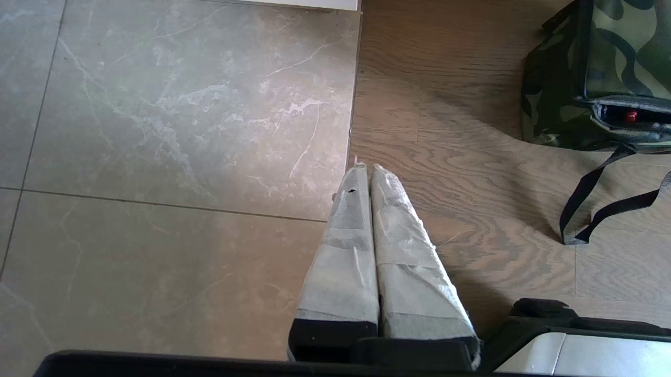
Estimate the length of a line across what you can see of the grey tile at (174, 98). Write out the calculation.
True size ≈ 60.5 cm
Endpoints: (48, 85), (350, 117)
Apparent size = √((350 − 48)² + (117 − 85)²) = 304 px
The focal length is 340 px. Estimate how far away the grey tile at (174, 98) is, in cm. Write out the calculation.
Depth = focal length × true size ÷ apparent size = 340 × 60.5 ÷ 304 = 67.7 cm
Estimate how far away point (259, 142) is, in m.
0.652
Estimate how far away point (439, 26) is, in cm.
68.4
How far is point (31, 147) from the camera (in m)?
0.654
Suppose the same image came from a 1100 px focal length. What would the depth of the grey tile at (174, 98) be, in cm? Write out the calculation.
Depth = focal length × true size ÷ apparent size = 1100 × 60.5 ÷ 304 = 218.9 cm
